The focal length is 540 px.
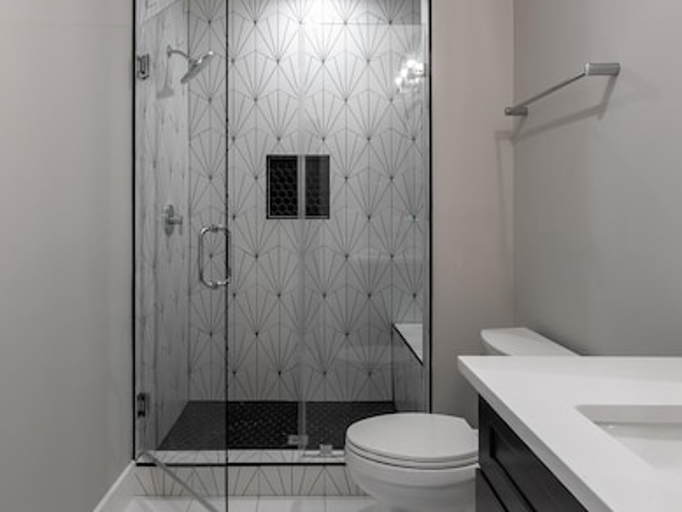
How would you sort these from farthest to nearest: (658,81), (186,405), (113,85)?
(186,405), (113,85), (658,81)

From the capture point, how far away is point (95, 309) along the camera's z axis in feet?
6.11

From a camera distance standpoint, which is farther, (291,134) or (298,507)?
(291,134)

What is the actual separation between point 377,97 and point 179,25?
1.01 metres

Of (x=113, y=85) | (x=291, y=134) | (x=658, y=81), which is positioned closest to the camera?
(x=658, y=81)

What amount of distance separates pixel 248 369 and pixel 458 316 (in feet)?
4.18

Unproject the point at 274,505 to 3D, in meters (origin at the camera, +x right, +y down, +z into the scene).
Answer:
(-0.28, 1.03, 2.32)

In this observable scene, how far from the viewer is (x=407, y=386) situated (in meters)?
2.65

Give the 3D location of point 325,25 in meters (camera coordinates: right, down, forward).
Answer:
(-0.09, -1.26, 2.86)

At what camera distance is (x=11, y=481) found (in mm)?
1351

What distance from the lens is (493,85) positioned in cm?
229

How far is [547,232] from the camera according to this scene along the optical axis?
2.04 metres

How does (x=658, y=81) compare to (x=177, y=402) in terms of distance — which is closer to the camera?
(x=658, y=81)

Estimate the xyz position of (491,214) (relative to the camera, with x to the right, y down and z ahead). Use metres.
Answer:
(0.63, -0.18, 2.33)

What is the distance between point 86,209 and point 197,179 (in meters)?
0.53

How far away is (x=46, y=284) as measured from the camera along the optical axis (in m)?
1.49

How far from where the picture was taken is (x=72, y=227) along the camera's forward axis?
1.65m

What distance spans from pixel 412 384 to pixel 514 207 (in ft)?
3.03

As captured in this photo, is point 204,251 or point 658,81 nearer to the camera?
point 658,81

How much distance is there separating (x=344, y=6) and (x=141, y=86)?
4.63 ft

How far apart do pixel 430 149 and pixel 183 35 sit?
3.78ft

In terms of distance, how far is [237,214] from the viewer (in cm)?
299

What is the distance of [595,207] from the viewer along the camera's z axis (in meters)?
1.70
